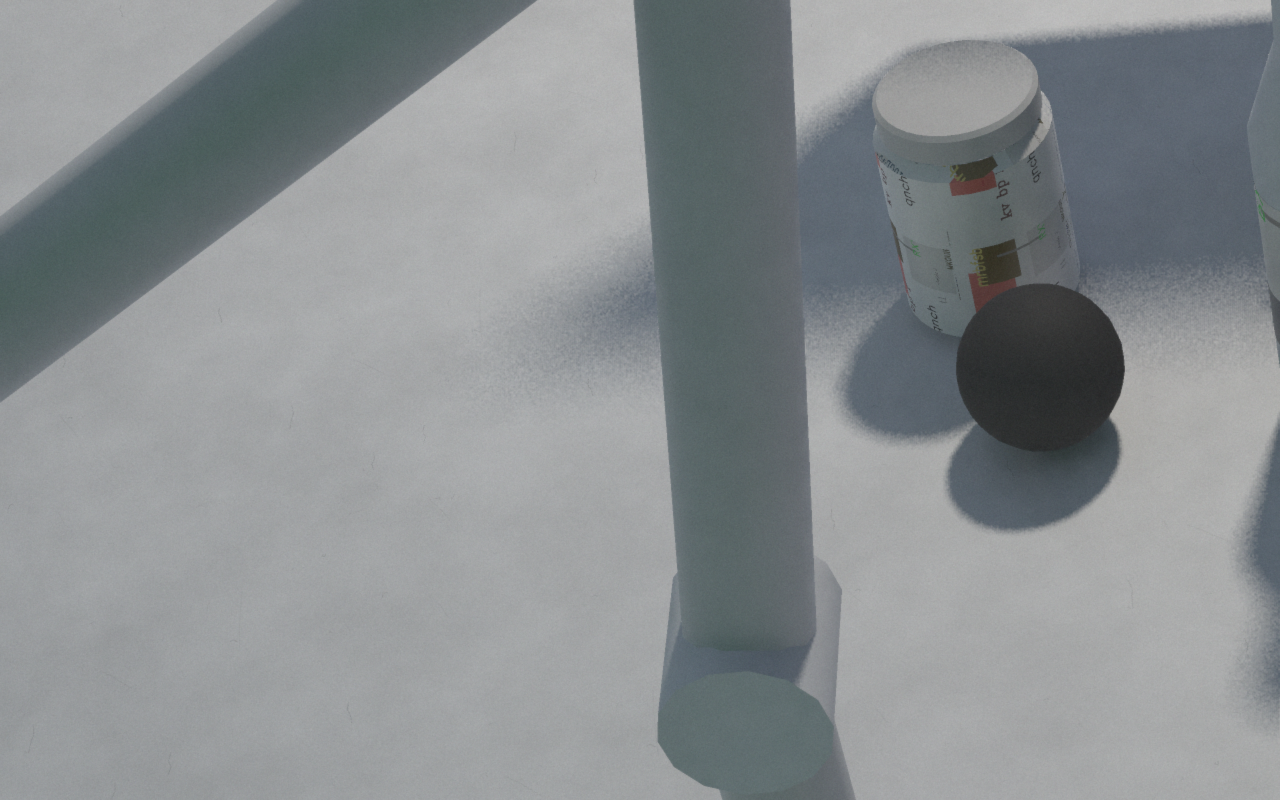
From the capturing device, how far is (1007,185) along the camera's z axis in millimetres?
1429

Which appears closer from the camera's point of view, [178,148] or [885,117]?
[178,148]

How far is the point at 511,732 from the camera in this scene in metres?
1.37

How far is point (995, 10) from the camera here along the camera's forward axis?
166.2cm

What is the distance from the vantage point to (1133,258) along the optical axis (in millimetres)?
1504

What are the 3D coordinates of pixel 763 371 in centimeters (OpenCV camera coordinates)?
(3.6, -0.8, 103.4)

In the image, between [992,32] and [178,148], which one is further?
[992,32]

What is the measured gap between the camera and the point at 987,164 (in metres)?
1.42

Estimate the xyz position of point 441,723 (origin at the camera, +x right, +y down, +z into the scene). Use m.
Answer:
(-0.077, 0.126, 1.385)

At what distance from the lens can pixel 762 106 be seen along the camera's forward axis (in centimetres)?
97.3

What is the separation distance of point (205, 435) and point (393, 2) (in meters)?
0.63

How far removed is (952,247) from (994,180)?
37 millimetres

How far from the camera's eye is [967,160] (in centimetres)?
142.1

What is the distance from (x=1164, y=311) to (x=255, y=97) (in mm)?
603

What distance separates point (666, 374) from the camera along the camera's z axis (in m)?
1.05

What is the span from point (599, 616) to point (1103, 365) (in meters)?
0.22

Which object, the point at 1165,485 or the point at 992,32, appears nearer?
the point at 1165,485

